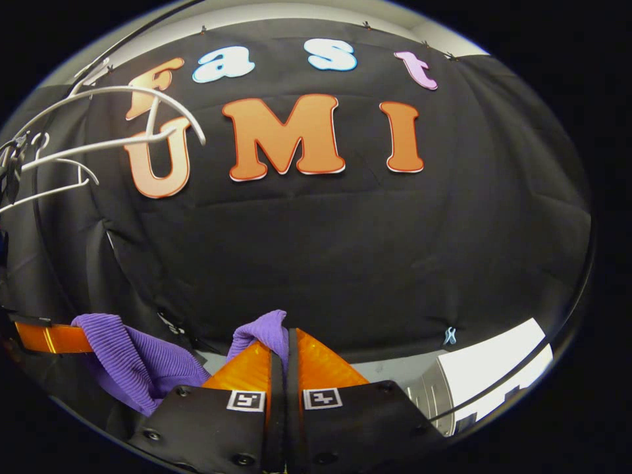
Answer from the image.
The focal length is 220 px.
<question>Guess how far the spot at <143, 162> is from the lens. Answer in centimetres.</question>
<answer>56.8</answer>
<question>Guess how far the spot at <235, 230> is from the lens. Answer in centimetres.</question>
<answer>72.2</answer>
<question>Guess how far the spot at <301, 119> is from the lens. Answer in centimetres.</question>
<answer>60.1</answer>
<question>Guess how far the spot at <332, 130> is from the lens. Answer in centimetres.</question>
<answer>62.4</answer>
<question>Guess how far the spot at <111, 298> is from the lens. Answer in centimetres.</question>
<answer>55.0</answer>
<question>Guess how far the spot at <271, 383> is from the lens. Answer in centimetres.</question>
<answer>7.2</answer>
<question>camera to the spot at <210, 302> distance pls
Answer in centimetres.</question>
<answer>85.1</answer>
